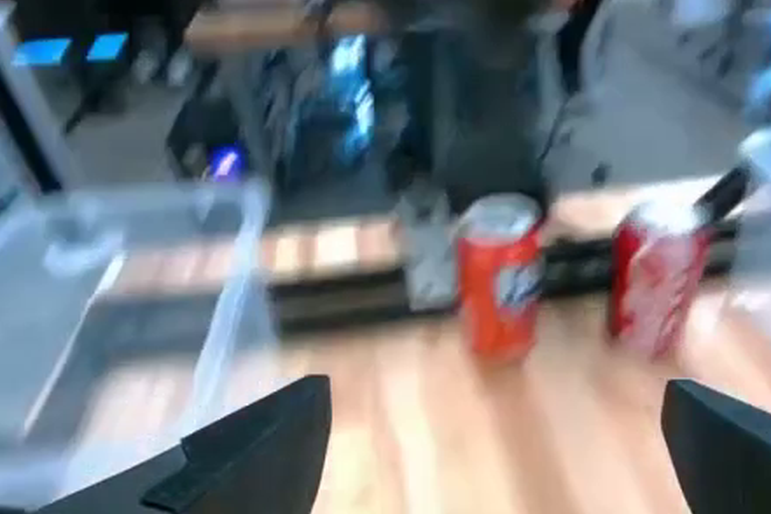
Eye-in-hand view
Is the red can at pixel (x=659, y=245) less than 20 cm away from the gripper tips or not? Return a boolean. false
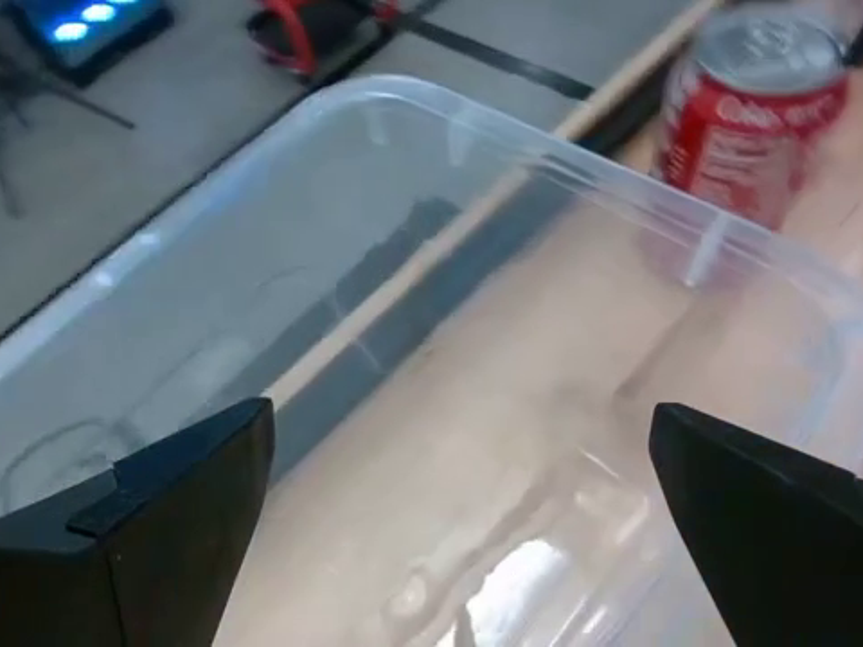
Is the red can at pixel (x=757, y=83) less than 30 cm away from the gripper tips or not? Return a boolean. true
